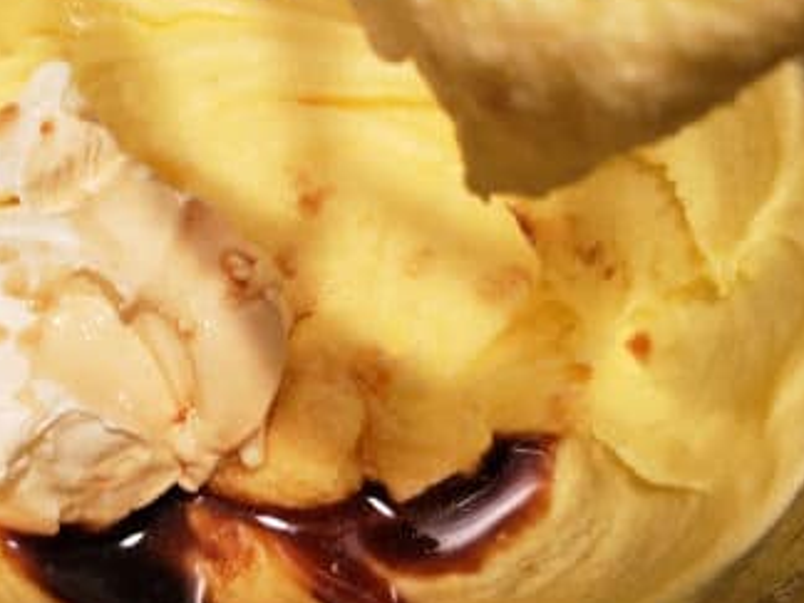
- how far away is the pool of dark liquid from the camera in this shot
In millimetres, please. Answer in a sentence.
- From where the picture was taken, the pool of dark liquid is about 306 mm away.
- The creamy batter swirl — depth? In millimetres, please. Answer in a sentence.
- The creamy batter swirl is at a depth of 326 mm.
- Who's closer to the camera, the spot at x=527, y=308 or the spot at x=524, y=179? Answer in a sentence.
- Between the spot at x=527, y=308 and the spot at x=524, y=179, the lens is nearest to the spot at x=524, y=179.
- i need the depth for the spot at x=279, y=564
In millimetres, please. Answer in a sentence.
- The spot at x=279, y=564 lies at roughly 303 mm from the camera.
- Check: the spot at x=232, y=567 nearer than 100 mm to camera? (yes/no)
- no
